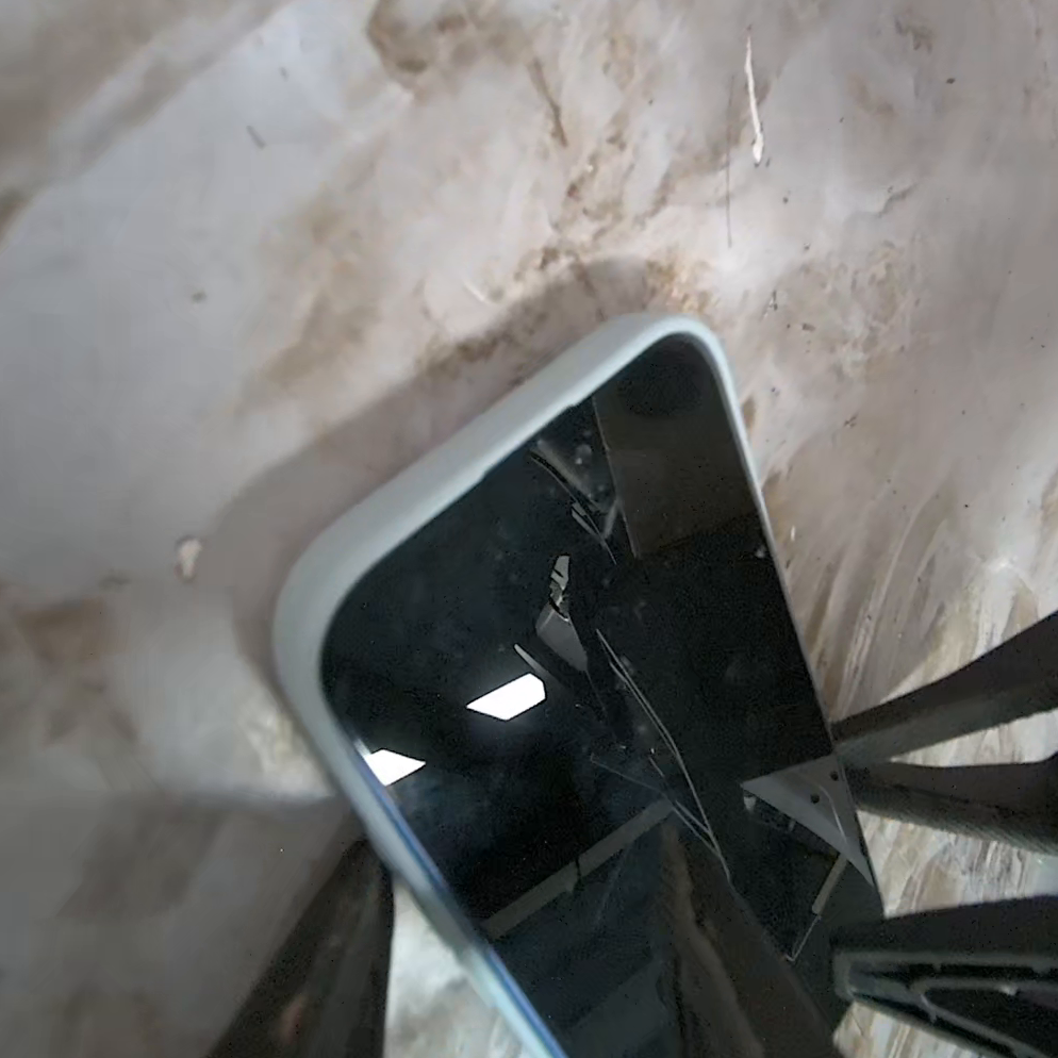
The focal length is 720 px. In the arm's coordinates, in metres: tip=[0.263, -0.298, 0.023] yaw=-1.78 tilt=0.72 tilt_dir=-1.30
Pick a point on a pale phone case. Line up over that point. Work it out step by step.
Pale phone case: at (307, 609)
Going straight down, the gripper lands at: (502, 873)
Offset right in the image ≈ -0.023 m
Offset up in the image ≈ 0.038 m
Image right, in the arm's axes = (cos(yaw), sin(yaw)) = (cos(-1.78), sin(-1.78)) = (-0.208, -0.978)
Image up, in the arm's axes = (-sin(yaw), cos(yaw)) = (0.978, -0.208)
Move = offset right × image right + offset up × image up = -0.023 × (-0.208, -0.978) + 0.038 × (0.978, -0.208) = (0.042, 0.015) m
New position = tip + move = (0.263, -0.298) + (0.042, 0.015) = (0.305, -0.283) m
Distance to move = √(0.042² + 0.015²) = 0.045 m
Lined up before the move (within 0.02 m)? 0.045 ≥ 0.02, so no
